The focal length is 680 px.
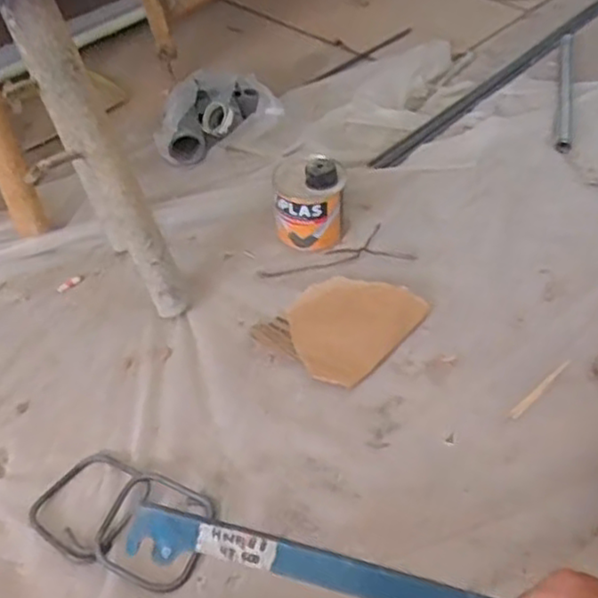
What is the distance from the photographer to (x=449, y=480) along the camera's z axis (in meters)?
0.672

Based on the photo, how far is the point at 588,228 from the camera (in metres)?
0.931

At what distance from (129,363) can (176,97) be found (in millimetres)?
443

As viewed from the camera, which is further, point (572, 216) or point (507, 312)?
point (572, 216)

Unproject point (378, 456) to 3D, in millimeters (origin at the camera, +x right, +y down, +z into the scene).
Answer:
(82, 160, 703)

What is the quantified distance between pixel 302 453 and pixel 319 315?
0.607ft

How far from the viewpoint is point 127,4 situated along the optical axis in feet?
3.818

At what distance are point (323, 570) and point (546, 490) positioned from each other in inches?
12.53

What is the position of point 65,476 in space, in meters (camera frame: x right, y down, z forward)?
(-0.238, 0.181, 0.705)

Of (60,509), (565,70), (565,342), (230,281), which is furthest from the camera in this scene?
(565,70)

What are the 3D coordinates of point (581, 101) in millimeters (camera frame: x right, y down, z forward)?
(466, -327, 1115)

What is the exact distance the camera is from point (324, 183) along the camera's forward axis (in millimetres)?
871

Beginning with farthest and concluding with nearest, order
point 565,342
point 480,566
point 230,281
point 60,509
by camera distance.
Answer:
1. point 230,281
2. point 565,342
3. point 60,509
4. point 480,566

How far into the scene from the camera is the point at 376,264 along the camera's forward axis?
0.883m

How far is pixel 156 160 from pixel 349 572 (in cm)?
73.2

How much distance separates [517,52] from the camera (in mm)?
1260

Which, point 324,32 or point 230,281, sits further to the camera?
point 324,32

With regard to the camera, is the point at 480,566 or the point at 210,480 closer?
the point at 480,566

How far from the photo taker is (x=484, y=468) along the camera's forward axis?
2.223 feet

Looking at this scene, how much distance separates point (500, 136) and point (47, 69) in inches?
26.26

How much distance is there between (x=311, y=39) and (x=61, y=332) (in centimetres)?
80.0

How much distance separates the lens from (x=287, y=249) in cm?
91.9

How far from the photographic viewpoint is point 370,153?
1059 mm
